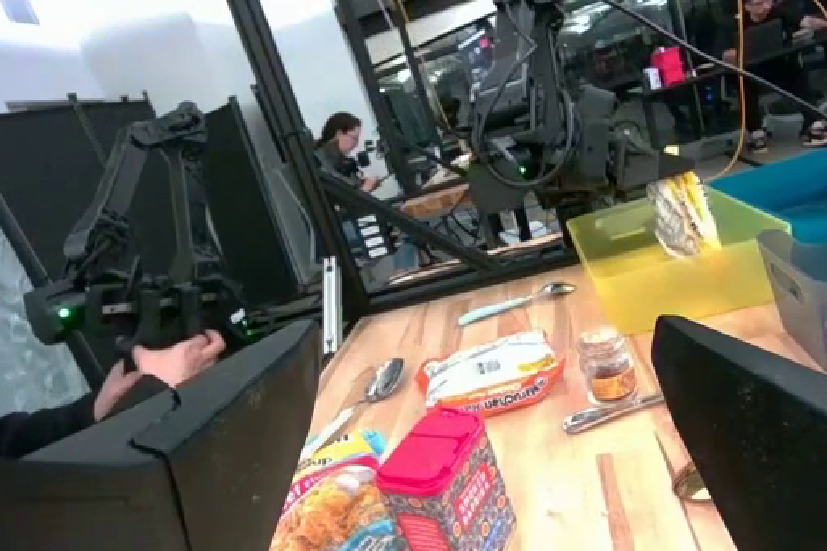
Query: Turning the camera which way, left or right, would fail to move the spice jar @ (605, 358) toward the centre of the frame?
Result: left
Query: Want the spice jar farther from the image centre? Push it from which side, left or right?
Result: left
